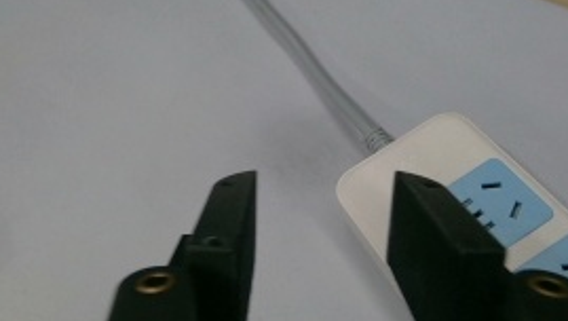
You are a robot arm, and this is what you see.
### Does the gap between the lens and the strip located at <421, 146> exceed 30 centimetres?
no

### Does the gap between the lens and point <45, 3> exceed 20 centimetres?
yes

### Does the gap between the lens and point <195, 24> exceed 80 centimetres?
no

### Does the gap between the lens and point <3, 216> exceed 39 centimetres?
no

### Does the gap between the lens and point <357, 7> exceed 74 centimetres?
no

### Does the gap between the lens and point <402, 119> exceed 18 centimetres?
yes

